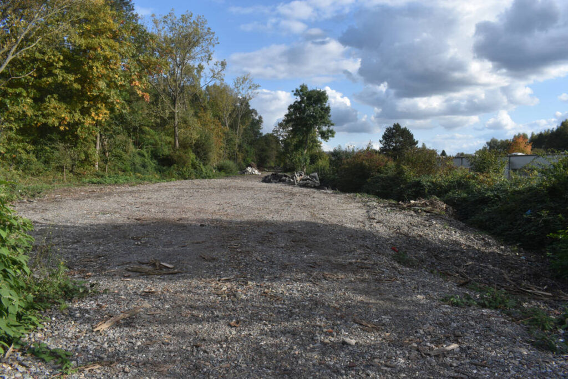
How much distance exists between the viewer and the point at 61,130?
15.4 meters

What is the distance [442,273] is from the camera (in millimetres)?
5156

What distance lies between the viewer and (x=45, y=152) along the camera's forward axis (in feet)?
49.4

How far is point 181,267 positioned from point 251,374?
8.06 feet

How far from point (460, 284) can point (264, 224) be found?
4087 mm

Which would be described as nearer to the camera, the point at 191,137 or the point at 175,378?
the point at 175,378

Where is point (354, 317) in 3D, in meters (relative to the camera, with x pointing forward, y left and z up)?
(3.43, -0.69, -1.25)

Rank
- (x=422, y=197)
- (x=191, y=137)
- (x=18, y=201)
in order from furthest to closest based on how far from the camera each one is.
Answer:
(x=191, y=137), (x=422, y=197), (x=18, y=201)

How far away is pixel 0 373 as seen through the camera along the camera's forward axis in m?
2.34

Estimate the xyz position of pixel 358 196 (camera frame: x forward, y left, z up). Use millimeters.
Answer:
(13781, -2922, -285)

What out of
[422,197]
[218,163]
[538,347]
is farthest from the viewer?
[218,163]

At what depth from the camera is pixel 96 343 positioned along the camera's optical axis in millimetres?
2826

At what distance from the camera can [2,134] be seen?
1359cm

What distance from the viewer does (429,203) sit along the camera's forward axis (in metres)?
10.9

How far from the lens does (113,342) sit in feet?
9.39

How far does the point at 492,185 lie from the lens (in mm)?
11086

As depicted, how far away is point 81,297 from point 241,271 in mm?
1839

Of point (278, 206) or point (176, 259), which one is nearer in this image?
point (176, 259)

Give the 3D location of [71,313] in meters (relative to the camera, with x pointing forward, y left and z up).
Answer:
(3.27, 1.99, -1.16)

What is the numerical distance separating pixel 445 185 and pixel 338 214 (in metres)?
5.13

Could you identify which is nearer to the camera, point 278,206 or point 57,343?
point 57,343

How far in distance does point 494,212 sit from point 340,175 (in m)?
10.4

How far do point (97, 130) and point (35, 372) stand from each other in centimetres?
1692
